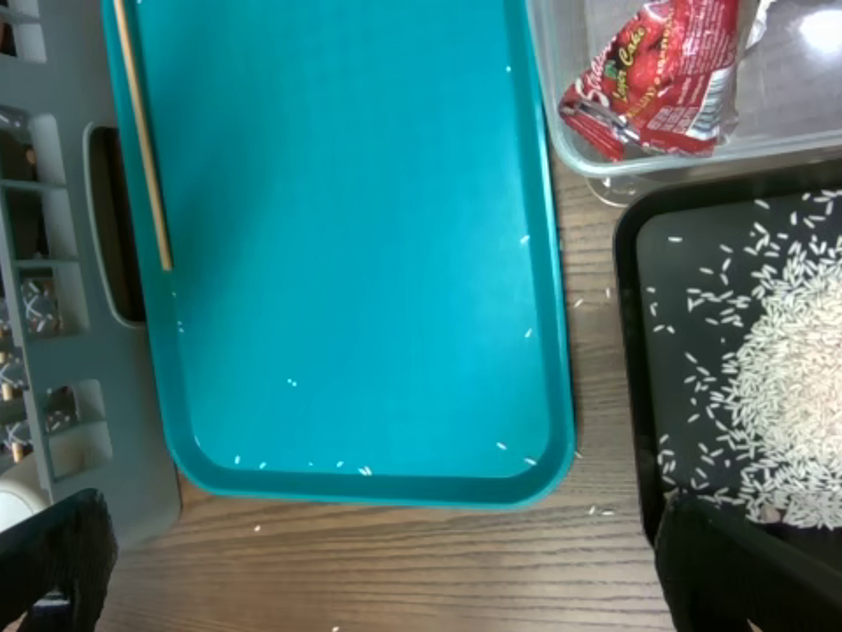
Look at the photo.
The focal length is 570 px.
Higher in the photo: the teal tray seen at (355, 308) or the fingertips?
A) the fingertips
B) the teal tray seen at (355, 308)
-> B
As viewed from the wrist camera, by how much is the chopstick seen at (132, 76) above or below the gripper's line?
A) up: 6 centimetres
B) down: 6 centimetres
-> A
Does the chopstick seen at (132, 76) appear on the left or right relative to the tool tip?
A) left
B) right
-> A
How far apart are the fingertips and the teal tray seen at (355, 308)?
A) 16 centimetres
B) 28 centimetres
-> B
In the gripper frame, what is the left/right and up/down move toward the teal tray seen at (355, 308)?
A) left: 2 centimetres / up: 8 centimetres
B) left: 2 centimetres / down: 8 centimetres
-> B
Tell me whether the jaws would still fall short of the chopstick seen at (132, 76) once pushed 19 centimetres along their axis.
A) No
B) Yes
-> B
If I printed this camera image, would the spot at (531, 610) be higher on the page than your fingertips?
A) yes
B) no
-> B
